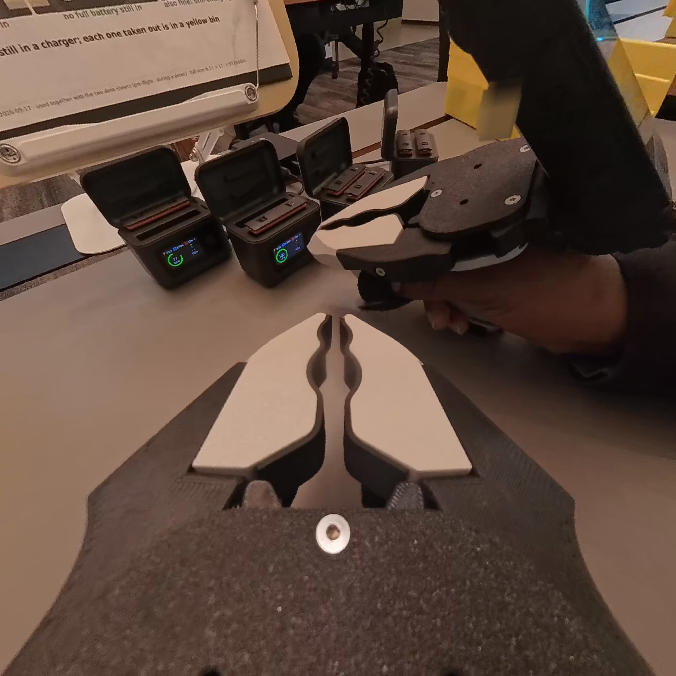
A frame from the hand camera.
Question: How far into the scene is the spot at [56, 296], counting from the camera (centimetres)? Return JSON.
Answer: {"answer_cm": 26.6}

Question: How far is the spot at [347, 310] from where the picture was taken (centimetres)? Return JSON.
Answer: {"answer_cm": 23.7}

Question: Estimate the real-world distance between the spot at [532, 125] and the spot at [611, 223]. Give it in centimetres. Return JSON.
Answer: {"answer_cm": 4.9}

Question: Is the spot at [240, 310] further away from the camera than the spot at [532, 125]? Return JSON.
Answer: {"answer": true}

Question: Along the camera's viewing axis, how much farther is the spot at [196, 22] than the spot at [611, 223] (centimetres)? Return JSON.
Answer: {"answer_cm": 13.3}

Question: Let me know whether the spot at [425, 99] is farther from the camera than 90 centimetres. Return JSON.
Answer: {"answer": false}

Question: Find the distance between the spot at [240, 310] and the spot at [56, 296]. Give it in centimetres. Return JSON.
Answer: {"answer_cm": 18.2}

